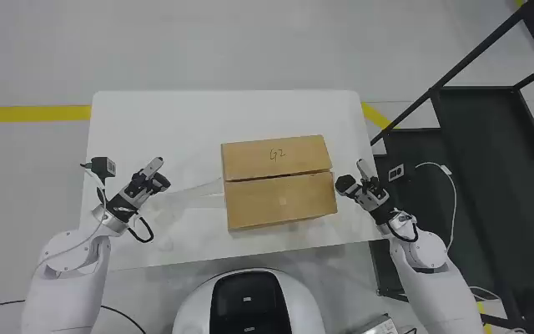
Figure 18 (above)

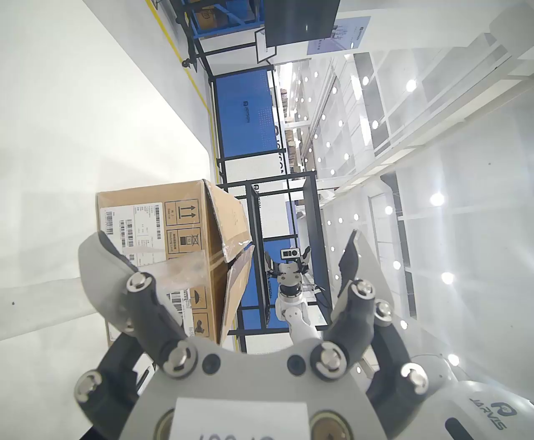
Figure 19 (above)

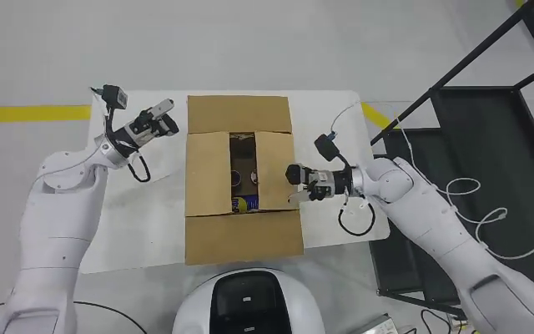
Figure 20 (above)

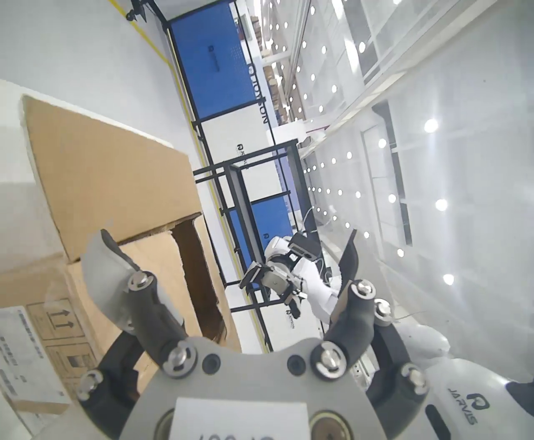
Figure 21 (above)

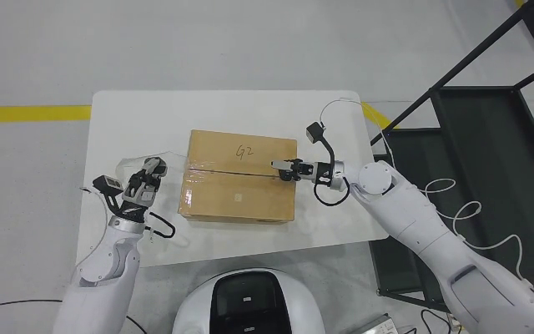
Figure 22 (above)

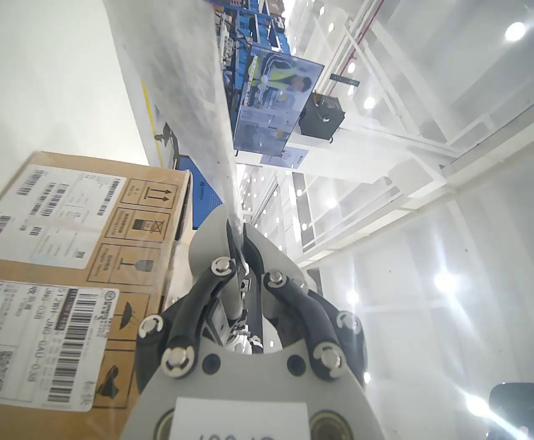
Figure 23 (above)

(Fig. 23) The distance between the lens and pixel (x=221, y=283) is nine centimetres.
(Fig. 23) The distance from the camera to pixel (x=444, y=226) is four hundred eighty-one centimetres.
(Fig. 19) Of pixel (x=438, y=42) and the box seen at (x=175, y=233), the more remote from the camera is pixel (x=438, y=42).
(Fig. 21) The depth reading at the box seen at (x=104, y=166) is nineteen centimetres.
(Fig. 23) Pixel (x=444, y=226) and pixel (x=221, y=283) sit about six hundred seventy-six centimetres from each other.
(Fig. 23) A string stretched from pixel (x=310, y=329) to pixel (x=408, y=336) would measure five hundred ninety-eight centimetres.
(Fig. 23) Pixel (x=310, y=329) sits six centimetres from the camera.
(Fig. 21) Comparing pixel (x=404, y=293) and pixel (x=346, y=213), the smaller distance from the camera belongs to pixel (x=404, y=293).
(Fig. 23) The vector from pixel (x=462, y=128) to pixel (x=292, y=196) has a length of four hundred eighteen centimetres.
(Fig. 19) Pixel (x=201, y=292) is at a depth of twenty-five centimetres.
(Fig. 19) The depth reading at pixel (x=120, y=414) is six centimetres.
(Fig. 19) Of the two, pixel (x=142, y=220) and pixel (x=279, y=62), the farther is pixel (x=279, y=62).
